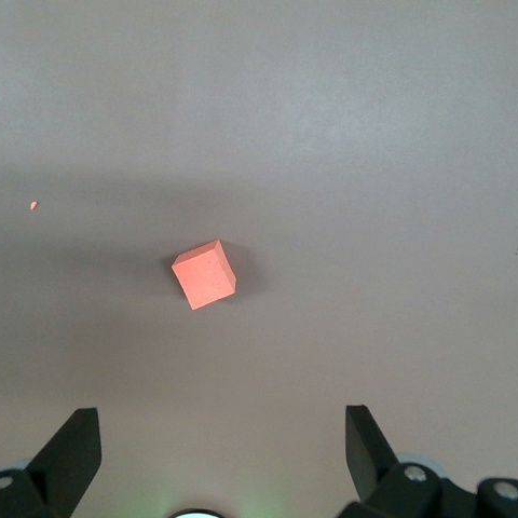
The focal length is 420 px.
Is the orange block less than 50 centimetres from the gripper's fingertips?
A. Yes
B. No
A
